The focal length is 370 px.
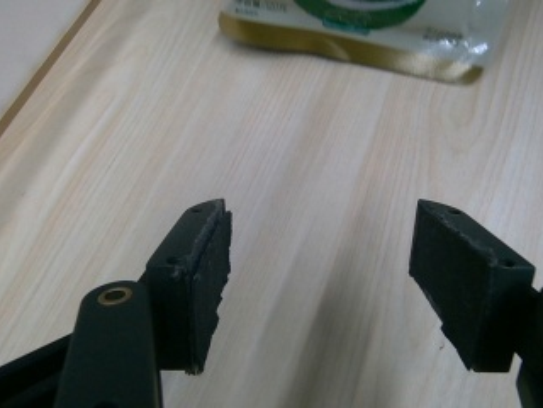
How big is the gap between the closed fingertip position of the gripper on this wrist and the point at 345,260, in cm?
3.3

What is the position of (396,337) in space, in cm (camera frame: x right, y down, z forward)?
(4.4, 4.7, 12.7)

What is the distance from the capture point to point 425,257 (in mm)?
91

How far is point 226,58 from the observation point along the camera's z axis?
0.186 metres

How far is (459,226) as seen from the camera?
0.080m

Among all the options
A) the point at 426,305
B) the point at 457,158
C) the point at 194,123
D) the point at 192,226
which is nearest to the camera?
the point at 192,226

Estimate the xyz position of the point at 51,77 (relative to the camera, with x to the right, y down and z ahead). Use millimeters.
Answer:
(-113, -65, 193)

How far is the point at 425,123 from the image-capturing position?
0.160 m

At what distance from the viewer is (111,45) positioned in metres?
0.198

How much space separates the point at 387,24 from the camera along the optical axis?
0.551ft

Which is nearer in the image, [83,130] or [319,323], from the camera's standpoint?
[319,323]

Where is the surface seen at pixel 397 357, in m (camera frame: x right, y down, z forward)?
(0.044, 0.053, 0.125)

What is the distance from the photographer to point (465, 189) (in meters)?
0.146

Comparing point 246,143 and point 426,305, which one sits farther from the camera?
point 246,143

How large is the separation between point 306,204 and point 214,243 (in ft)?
0.232

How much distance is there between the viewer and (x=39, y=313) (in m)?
0.144

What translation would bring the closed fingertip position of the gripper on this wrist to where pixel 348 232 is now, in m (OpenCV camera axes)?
(0.016, 0.003, 0.031)

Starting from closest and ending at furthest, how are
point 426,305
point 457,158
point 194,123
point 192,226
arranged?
point 192,226 < point 426,305 < point 457,158 < point 194,123

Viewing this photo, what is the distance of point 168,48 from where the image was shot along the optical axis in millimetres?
193

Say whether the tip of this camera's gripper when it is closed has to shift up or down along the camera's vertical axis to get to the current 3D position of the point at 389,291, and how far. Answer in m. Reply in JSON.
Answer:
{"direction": "down", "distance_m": 0.025}

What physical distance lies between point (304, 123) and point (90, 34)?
0.131 m

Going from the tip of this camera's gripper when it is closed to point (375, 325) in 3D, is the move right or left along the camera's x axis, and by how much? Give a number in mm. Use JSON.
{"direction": "right", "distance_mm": 22}

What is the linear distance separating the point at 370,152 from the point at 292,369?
0.092 m

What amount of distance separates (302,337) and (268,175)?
2.61 inches

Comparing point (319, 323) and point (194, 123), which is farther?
point (194, 123)

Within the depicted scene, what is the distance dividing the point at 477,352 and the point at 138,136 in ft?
0.513

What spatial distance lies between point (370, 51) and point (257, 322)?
131mm
